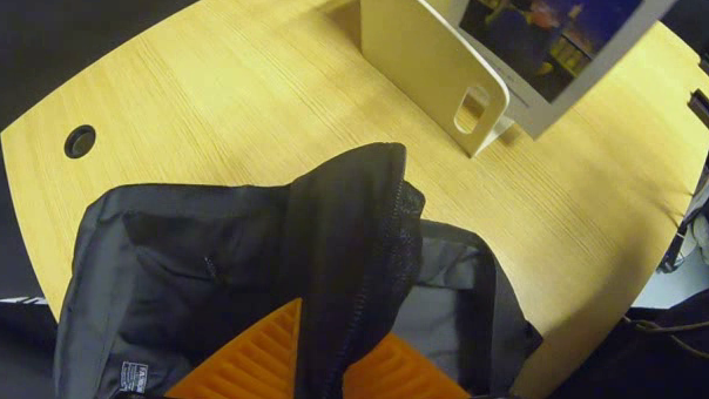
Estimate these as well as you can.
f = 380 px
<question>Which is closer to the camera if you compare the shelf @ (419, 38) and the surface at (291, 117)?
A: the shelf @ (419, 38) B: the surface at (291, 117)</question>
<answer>A</answer>
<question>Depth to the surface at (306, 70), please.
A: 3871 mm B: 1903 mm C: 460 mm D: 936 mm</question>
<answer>C</answer>
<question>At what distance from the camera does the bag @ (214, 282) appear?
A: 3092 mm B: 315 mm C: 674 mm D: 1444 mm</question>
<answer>B</answer>
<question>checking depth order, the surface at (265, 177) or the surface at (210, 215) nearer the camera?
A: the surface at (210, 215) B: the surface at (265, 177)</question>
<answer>A</answer>
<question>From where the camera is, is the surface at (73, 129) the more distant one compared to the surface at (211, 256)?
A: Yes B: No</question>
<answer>A</answer>
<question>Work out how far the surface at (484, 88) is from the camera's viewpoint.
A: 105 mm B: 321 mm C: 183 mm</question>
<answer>B</answer>
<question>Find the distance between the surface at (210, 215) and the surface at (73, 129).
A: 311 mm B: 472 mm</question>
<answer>A</answer>
